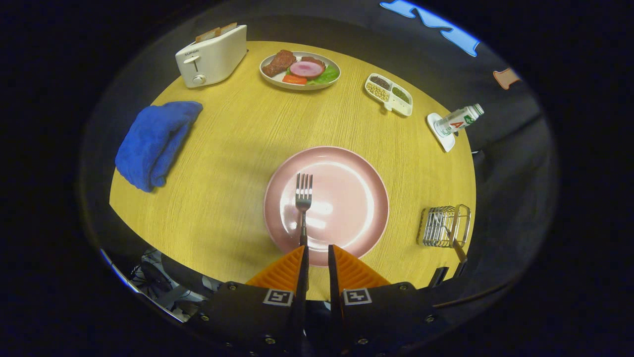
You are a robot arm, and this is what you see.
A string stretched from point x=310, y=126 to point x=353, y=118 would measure 4 inches.
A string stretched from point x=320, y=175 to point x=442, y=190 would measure 14 inches.
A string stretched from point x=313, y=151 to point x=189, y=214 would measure 9 inches.
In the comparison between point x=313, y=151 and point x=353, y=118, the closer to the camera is point x=313, y=151.
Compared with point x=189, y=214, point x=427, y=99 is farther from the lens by 11 inches.
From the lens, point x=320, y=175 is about 10 inches away.
